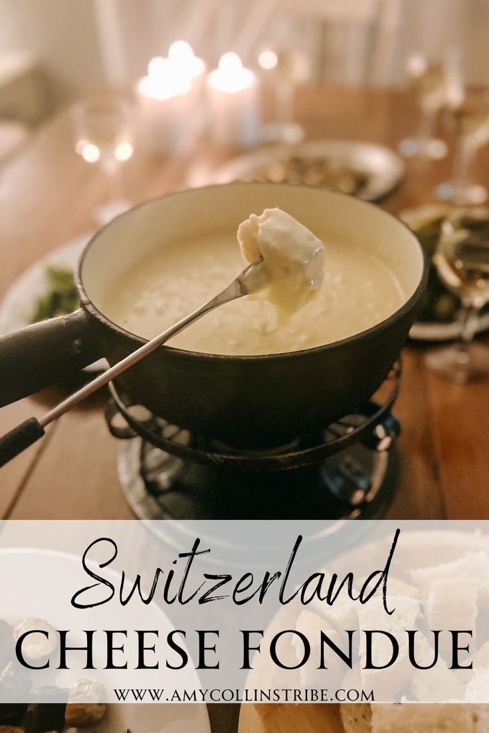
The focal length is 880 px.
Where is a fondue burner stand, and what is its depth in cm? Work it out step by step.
Pixel: (260, 473)
Endpoints: (119, 469), (394, 465)
Size in the image = sqrt((394 - 119)^2 + (469 - 465)^2) = 275 px
True size ≈ 19.1 cm
Distance = focal length * true size / size in the image = 880 * 19.1 / 275 = 61.1 cm
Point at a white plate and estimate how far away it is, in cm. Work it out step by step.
Pixel: (327, 150)
Endpoints: (212, 174), (404, 166)
Size in the image = sqrt((404 - 212)^2 + (174 - 166)^2) = 192 px
True size ≈ 22.6 cm
Distance = focal length * true size / size in the image = 880 * 22.6 / 192 = 103.6 cm
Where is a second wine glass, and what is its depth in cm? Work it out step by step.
Pixel: (105, 145)
Endpoints: (100, 96), (112, 218)
Size in the image = sqrt((112 - 100)^2 + (218 - 96)^2) = 123 px
True size ≈ 14.0 cm
Distance = focal length * true size / size in the image = 880 * 14.0 / 123 = 100.2 cm
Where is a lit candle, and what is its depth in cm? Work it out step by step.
Pixel: (165, 107)
Endpoints: (161, 56), (169, 152)
Size in the image = sqrt((169 - 161)^2 + (152 - 56)^2) = 96 px
True size ≈ 11.8 cm
Distance = focal length * true size / size in the image = 880 * 11.8 / 96 = 108.2 cm
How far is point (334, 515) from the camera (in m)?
0.604
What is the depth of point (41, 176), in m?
1.052
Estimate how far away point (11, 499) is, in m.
0.629
